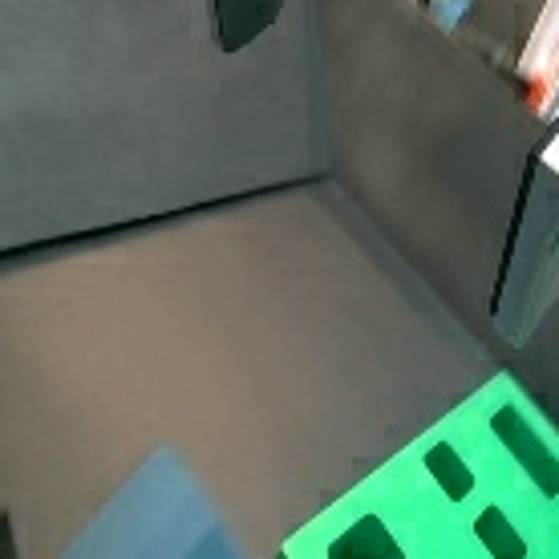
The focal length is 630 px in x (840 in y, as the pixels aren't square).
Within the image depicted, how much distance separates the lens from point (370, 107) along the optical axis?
0.60 meters

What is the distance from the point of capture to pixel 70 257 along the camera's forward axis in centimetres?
42.5

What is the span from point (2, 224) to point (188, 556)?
277mm

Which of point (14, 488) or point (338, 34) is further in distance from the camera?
point (338, 34)

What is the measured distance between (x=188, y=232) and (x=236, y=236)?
0.04 meters

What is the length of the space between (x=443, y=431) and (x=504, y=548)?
6.1 centimetres

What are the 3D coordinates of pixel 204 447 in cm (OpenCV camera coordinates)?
(-4.3, 7.3, 37.3)

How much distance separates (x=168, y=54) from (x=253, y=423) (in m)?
0.23

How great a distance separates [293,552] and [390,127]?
37.8 cm

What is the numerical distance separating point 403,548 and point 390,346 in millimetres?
200

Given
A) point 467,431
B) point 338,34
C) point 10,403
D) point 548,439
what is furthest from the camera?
point 338,34

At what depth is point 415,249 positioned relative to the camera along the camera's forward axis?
1.904 ft

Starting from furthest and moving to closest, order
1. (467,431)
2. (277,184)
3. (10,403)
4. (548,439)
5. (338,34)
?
(338,34)
(277,184)
(548,439)
(467,431)
(10,403)

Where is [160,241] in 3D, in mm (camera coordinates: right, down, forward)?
(-86, -21, 470)

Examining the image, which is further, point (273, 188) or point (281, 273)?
point (273, 188)

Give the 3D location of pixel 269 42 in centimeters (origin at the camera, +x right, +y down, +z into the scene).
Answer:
(-0.9, -16.4, 58.1)

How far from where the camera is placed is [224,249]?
0.49 m

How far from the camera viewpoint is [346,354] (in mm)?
474

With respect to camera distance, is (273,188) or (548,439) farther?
(273,188)

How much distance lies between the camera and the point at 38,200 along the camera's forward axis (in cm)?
41.5

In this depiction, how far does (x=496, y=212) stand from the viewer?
1.766ft

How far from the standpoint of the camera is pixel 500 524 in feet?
1.17

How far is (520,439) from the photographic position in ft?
1.39
